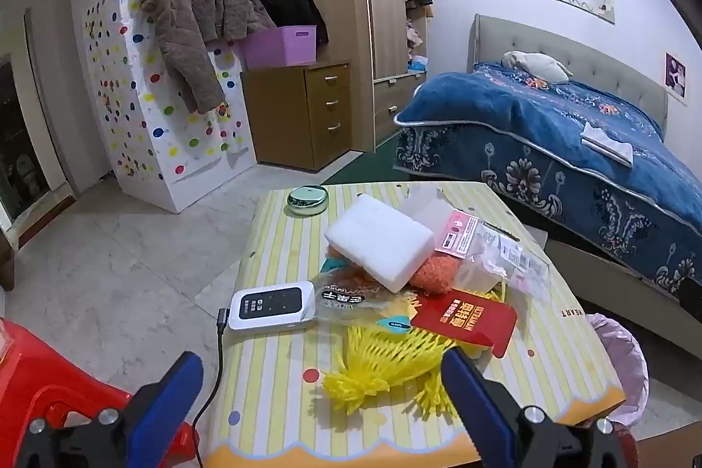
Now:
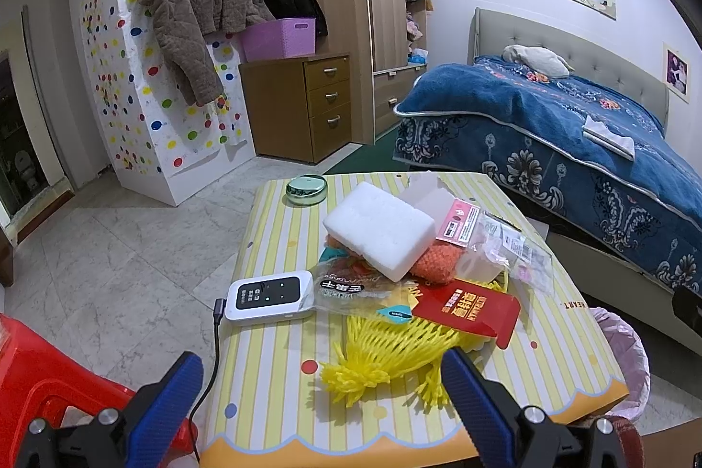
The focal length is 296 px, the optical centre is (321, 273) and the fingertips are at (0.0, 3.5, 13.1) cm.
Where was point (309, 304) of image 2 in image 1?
[310, 314]
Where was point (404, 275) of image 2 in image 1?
[403, 286]
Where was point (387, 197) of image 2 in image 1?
[387, 210]
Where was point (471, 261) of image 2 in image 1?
[468, 272]
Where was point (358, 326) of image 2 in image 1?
[358, 336]
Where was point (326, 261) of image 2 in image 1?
[327, 272]
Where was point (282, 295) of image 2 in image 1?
[284, 306]
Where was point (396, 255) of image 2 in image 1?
[395, 266]
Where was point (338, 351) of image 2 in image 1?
[339, 360]
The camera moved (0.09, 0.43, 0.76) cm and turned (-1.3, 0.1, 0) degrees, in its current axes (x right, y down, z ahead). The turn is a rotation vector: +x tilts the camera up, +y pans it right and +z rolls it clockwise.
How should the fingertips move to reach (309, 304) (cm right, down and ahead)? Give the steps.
Same point in image 1: (310, 314)
Lens distortion: small
Corrected for the turn = (310, 314) rotated by (1.3, -0.1, 0) degrees = (310, 307)
Disparity in y = 307 - 304 = 3 px, too small to triangulate
Depth: about 29.4 cm
Right of the camera = (x - centre x) * depth / focal length = (309 - 321) * 29.4 / 296 = -1.2 cm
Down from the camera = (y - centre y) * depth / focal length = (304 - 273) * 29.4 / 296 = 3.1 cm
Offset = (right, down, depth) - fingertips = (-1.2, 3.1, 29.4) - (0.0, 3.5, 13.1) = (-1.2, -0.4, 16.3) cm
Would the fingertips close on that exact spot? no
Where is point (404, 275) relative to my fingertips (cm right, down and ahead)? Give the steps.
Same point in image 1: (403, 286)
Lens distortion: small
Corrected for the turn = (403, 286) rotated by (1.3, -0.1, 0) degrees = (402, 279)
Disparity in y = 279 - 275 = 4 px, too small to triangulate
Depth: about 27.6 cm
Right of the camera: about 8.0 cm
Down from the camera: about 0.2 cm
Offset = (right, down, depth) - fingertips = (8.0, 0.2, 27.6) - (0.0, 3.5, 13.1) = (8.0, -3.3, 14.5) cm
Would the fingertips close on that exact spot? no
